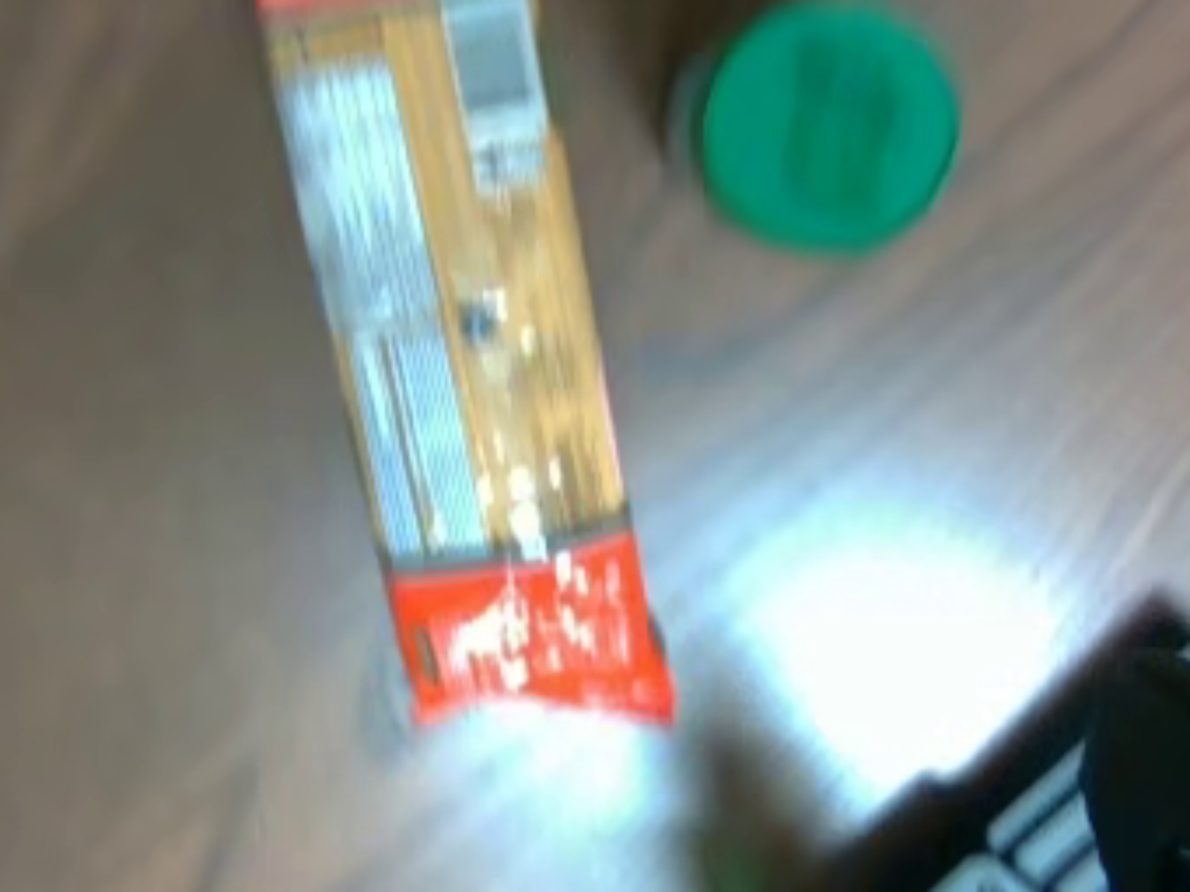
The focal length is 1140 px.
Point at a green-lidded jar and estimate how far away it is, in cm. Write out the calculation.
Pixel: (810, 113)
Endpoints: (715, 205), (936, 51)
Apparent span = √((936 − 715)² + (205 − 51)²) = 269 px
True span ≈ 6.7 cm
Depth = focal length × true span ÷ apparent span = 1140 × 6.7 ÷ 269 = 28.4 cm
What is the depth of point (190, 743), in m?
0.424
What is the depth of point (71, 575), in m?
0.413
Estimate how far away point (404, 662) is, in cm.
38.8
